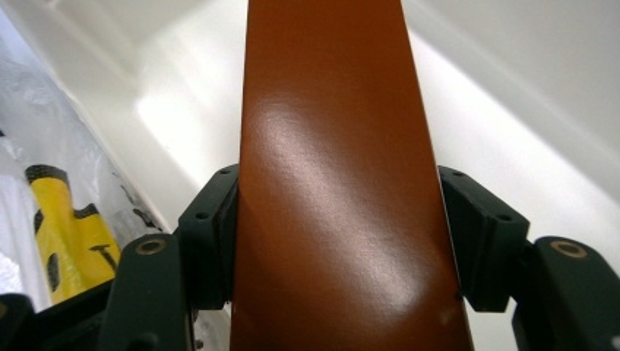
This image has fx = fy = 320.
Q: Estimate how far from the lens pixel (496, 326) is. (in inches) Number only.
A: 5.5
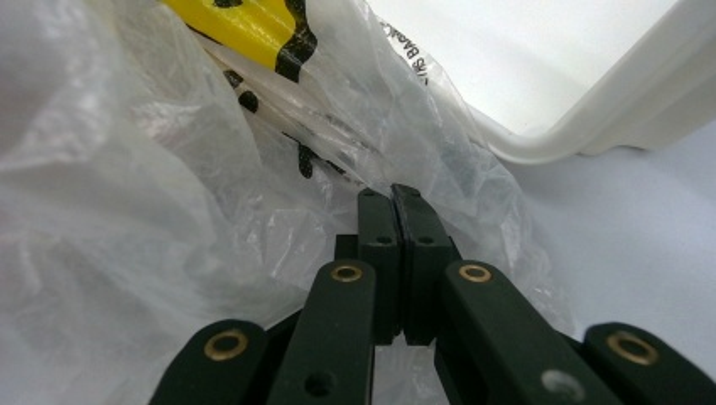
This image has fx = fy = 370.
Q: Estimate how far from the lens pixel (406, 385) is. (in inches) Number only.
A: 3.4
